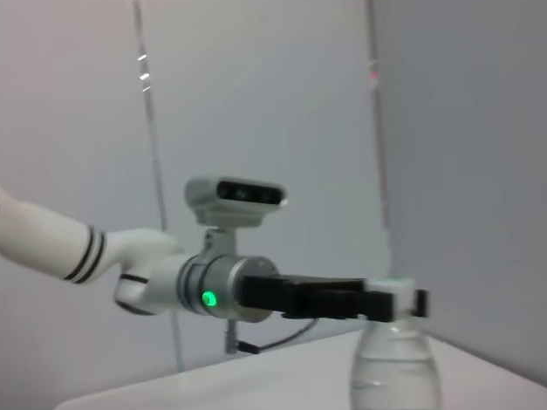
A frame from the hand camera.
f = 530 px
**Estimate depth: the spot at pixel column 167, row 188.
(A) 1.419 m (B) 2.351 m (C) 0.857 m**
C

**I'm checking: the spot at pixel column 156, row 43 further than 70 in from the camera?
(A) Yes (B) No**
B

